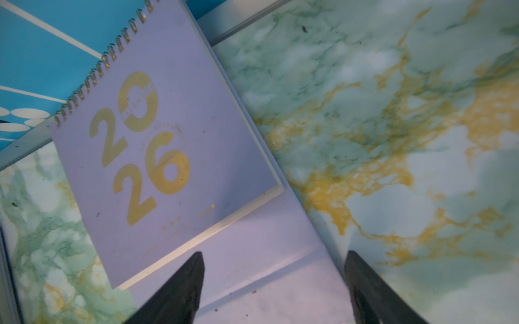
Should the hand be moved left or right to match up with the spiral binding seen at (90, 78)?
left
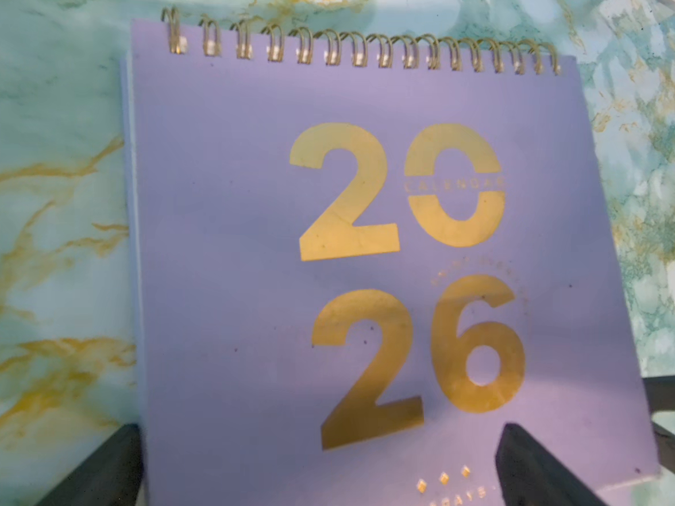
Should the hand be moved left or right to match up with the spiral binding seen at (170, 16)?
left
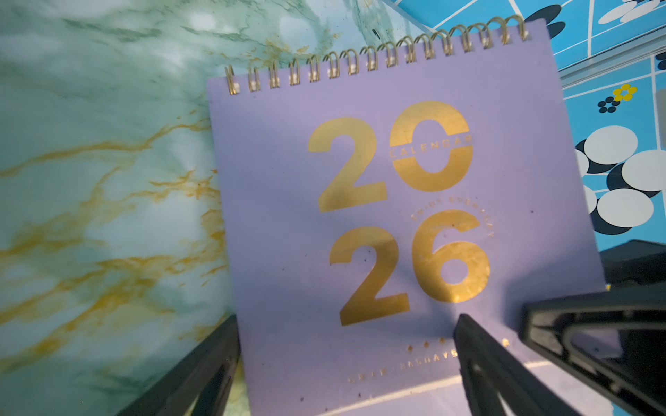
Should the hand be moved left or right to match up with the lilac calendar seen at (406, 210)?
right
